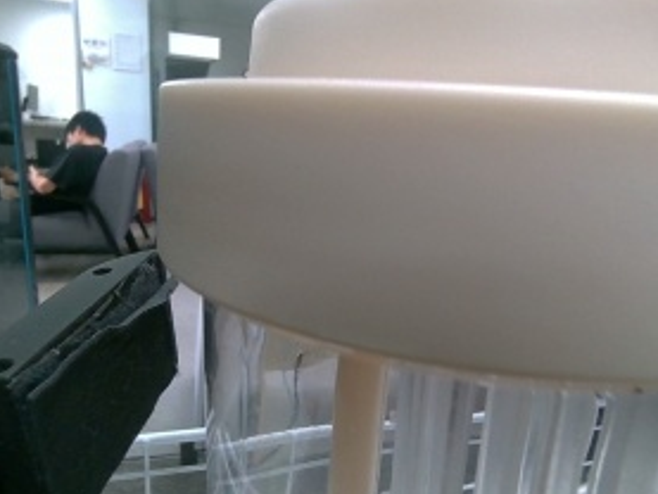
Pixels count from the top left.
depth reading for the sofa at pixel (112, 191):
345 centimetres
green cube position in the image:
Can't see any green cube
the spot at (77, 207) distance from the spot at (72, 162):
28 centimetres
